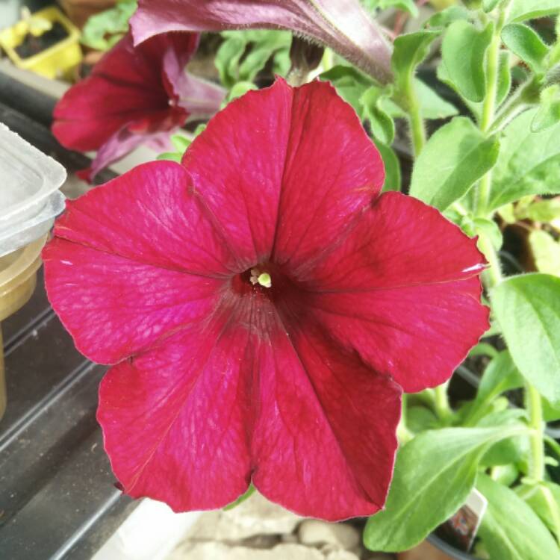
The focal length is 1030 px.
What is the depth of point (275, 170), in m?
0.201
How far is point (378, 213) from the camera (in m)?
0.202
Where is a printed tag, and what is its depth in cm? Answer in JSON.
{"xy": [464, 522], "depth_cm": 28.2}
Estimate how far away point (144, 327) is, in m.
0.207
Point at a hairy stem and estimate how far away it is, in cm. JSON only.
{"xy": [490, 108], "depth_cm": 23.8}
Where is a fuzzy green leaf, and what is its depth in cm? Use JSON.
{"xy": [429, 484], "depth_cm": 26.1}
